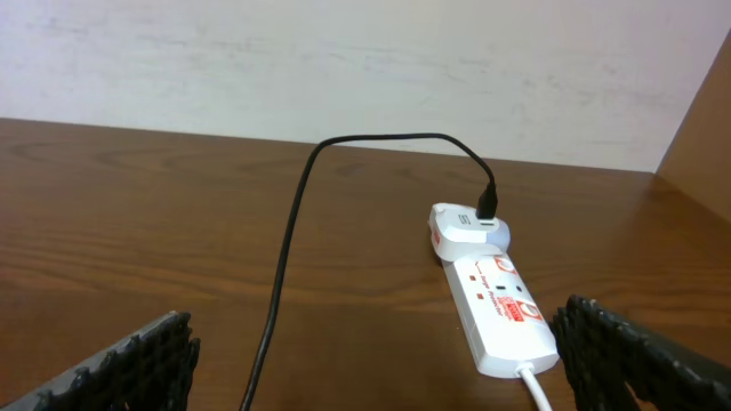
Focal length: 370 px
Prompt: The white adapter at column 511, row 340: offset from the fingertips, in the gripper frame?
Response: 10.9 centimeters right, 13.4 centimeters down, 13.5 centimeters forward

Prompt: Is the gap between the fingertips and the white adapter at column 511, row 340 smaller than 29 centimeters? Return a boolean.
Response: True

